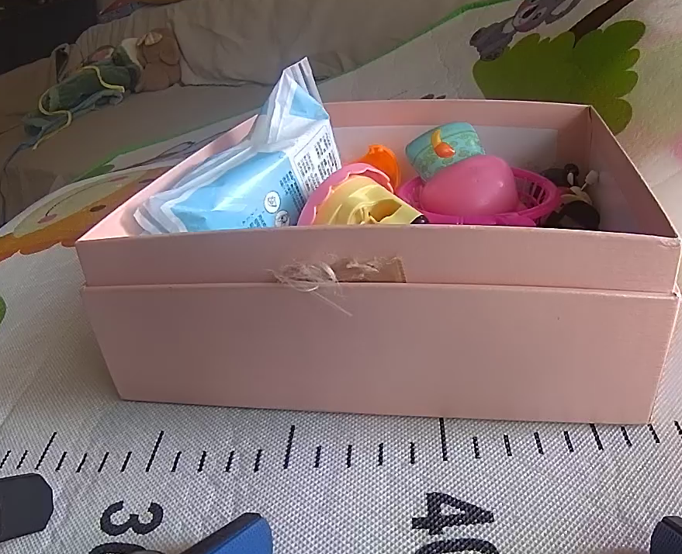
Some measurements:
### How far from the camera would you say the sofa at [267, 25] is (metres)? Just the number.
1.445

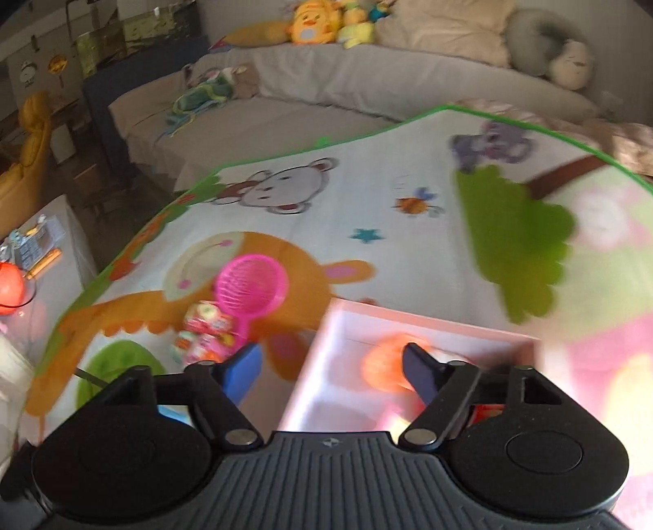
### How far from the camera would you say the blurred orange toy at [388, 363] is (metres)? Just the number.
0.279

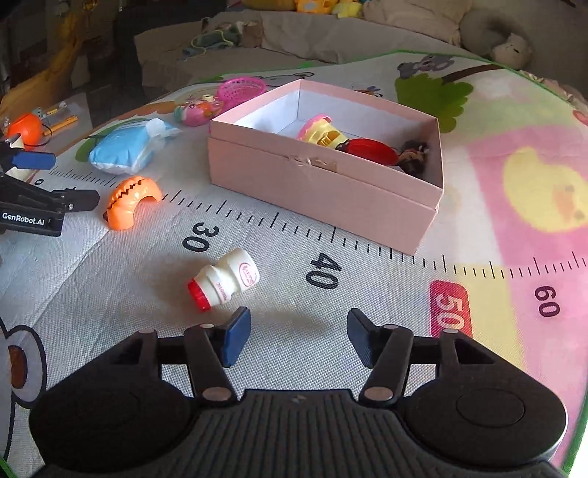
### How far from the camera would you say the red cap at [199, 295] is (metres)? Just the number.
0.157

